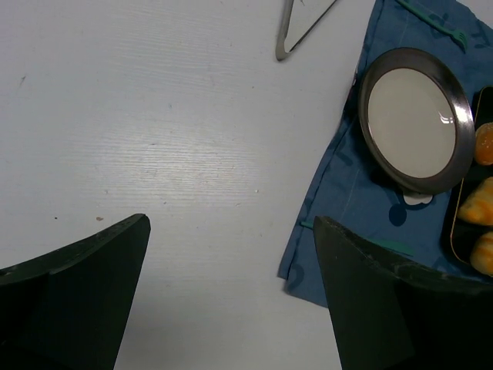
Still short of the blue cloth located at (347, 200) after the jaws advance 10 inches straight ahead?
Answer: no
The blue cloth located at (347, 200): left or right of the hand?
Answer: Right, no doubt.
